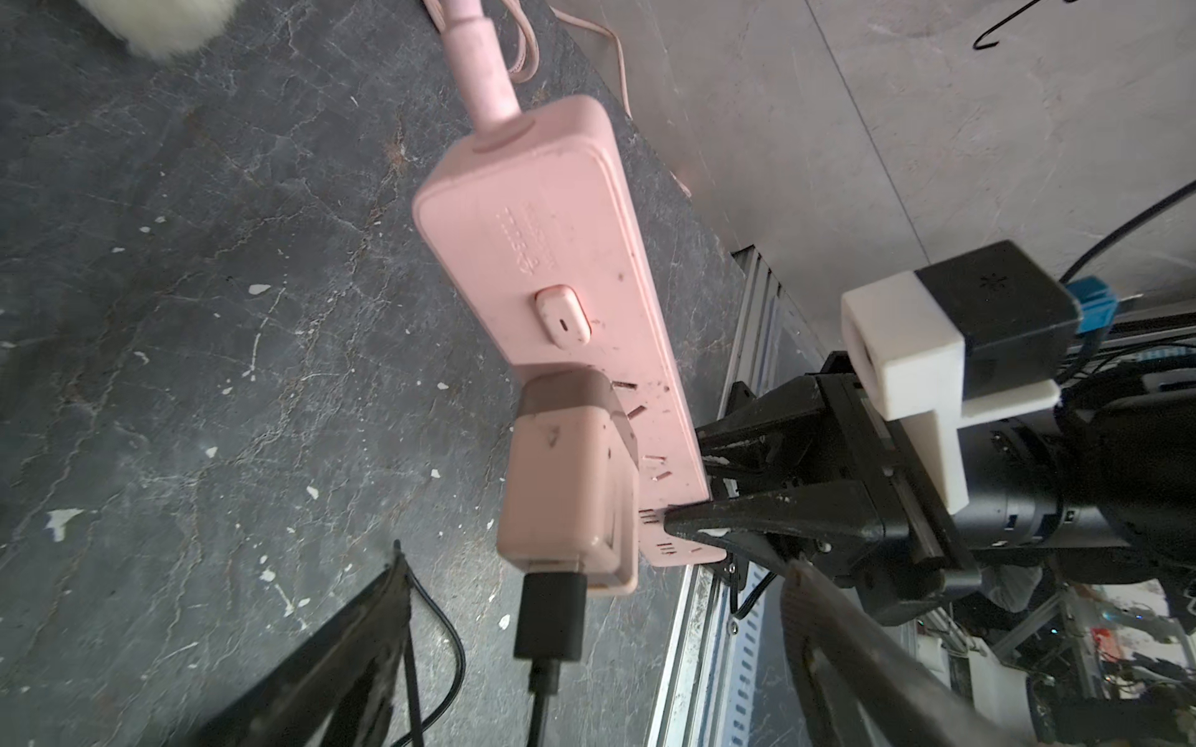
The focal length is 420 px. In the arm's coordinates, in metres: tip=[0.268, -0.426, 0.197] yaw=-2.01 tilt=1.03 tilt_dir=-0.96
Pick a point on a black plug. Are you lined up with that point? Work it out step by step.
Black plug: pixel (549, 614)
Going straight down, the gripper lands at: (596, 593)
Gap right in the picture ≈ -0.013 m
Gap up in the picture ≈ -0.002 m
Picture right, in the arm's axes = (cos(yaw), sin(yaw)) = (cos(-2.01), sin(-2.01)) = (-0.425, -0.905)
Picture up, in the arm's axes = (-sin(yaw), cos(yaw)) = (0.905, -0.425)
Move = gap right * picture right + gap up * picture up = -0.013 * (-0.425, -0.905) + (-0.002) * (0.905, -0.425) = (0.004, 0.013) m
New position = tip + move = (0.268, -0.426) + (0.004, 0.013) = (0.272, -0.413) m
Length of the move = sqrt(0.004^2 + 0.013^2) = 0.014 m
Lined up (within 0.02 m)? 0.014 < 0.02, so yes
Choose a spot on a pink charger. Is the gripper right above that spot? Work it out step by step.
Pink charger: pixel (562, 493)
Going straight down, the gripper lands at: (596, 593)
Gap right in the picture ≈ -0.013 m
Gap up in the picture ≈ 0.020 m
Picture right, in the arm's axes = (cos(yaw), sin(yaw)) = (cos(-2.01), sin(-2.01)) = (-0.425, -0.905)
Picture up, in the arm's axes = (-sin(yaw), cos(yaw)) = (0.905, -0.425)
Move = gap right * picture right + gap up * picture up = -0.013 * (-0.425, -0.905) + 0.020 * (0.905, -0.425) = (0.024, 0.003) m
New position = tip + move = (0.268, -0.426) + (0.024, 0.003) = (0.292, -0.423) m
Length of the move = sqrt(0.024^2 + 0.003^2) = 0.024 m
Lined up (within 0.02 m)? 0.024 >= 0.02, so no
